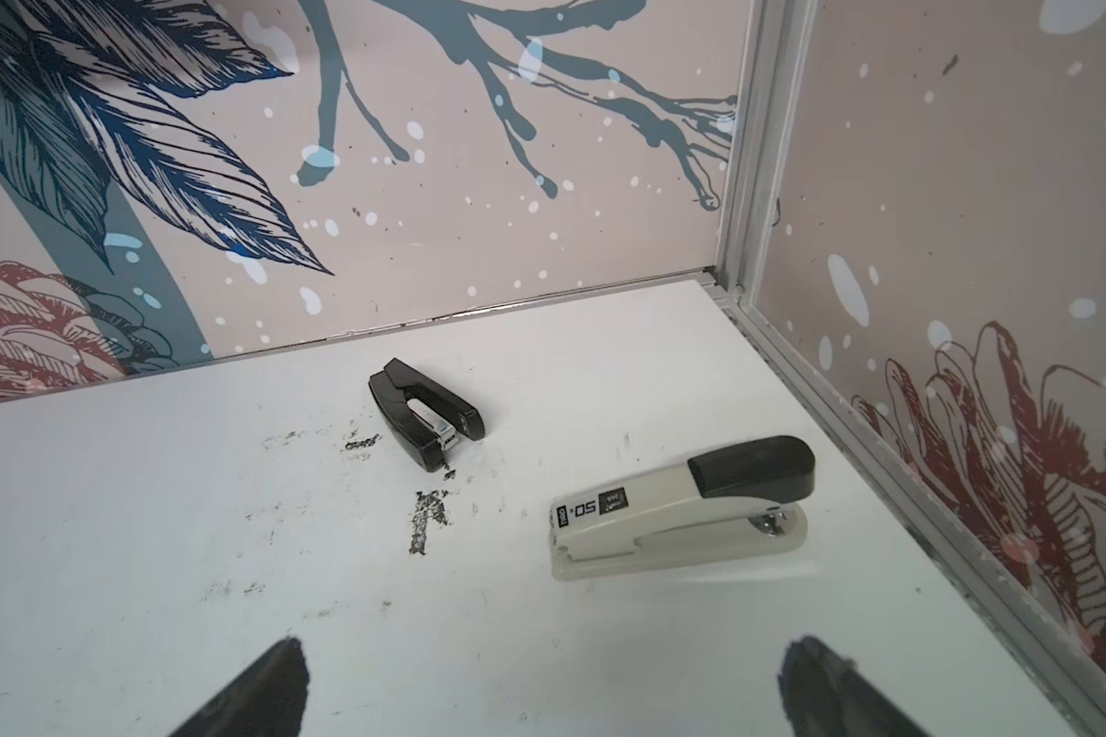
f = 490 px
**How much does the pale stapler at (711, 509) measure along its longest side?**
14.1 cm

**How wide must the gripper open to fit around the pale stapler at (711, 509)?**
5.6 cm

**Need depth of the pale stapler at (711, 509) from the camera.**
26.0 cm

